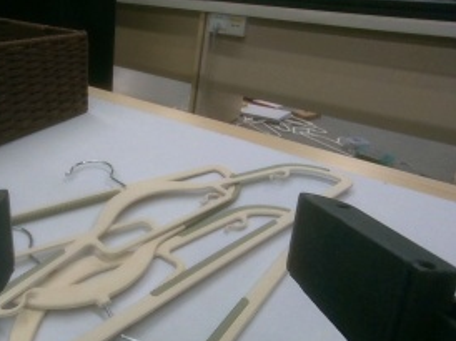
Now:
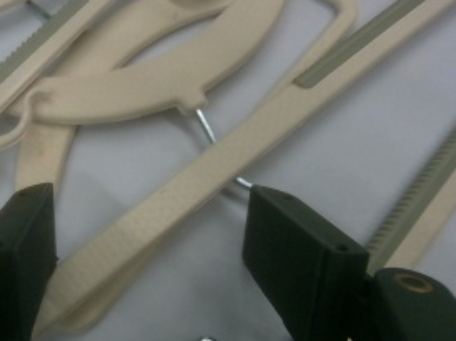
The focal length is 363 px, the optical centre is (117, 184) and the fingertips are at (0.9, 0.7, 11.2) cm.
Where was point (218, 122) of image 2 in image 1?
[115, 311]
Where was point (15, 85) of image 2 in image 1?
[18, 289]
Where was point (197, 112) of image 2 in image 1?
[106, 307]
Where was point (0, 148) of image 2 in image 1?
[6, 317]
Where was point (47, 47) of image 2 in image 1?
[36, 274]
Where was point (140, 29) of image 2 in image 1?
[83, 270]
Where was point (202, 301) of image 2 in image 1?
out of view
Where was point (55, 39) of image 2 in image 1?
[40, 271]
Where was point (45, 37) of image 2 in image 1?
[36, 270]
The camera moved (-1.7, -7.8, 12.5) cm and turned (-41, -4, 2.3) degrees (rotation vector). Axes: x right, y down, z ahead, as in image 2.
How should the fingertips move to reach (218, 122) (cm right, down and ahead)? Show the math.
Same point in image 1: (115, 311)
Lens distortion: small
With the camera's turn undone = (115, 311) rotated by (41, 4, -2.3) degrees = (141, 39)
Parallax in y = 39 − 122 = -83 px
Pixels from centre = 39 − 184 = -145 px
Depth = (focal length × move down − pixels from centre × move ahead) / parallax = (363 × (-7.8) − (-145) × 12.5) / (-83) = (-2831.4 − (-1812.5)) / (-83) = -1018.9 / (-83) = 12.3 cm
Right of the camera = (x − centre x) × depth / focal length = (218 − 117) × 12.3 / 363 = 3.4 cm
Down from the camera = (y − centre y) × depth / focal length = (122 − 184) × 12.3 / 363 = -2.1 cm
Offset = (right, down, depth) − fingertips = (3.4, -2.1, 12.3) − (0.9, 0.7, 11.2) = (2.5, -2.8, 1.1) cm
Would closing now pinch that exact spot? no
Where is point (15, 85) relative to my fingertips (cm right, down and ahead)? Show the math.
Same point in image 1: (18, 289)
Lens distortion: small
With the camera's turn undone = (18, 289) rotated by (41, 4, -2.3) degrees = (40, 20)
Parallax in y = 20 − 85 = -65 px
Pixels from centre = 20 − 184 = -164 px
Depth = (focal length × move down − pixels from centre × move ahead) / parallax = (363 × (-7.8) − (-164) × 12.5) / (-65) = (-2831.4 − (-2050)) / (-65) = -781.4 / (-65) = 12.0 cm
Right of the camera = (x − centre x) × depth / focal length = (15 − 117) × 12.0 / 363 = -3.4 cm
Down from the camera = (y − centre y) × depth / focal length = (85 − 184) × 12.0 / 363 = -3.3 cm
Offset = (right, down, depth) − fingertips = (-3.4, -3.3, 12.0) − (0.9, 0.7, 11.2) = (-4.3, -4.0, 0.8) cm
Would closing now pinch that exact spot? no
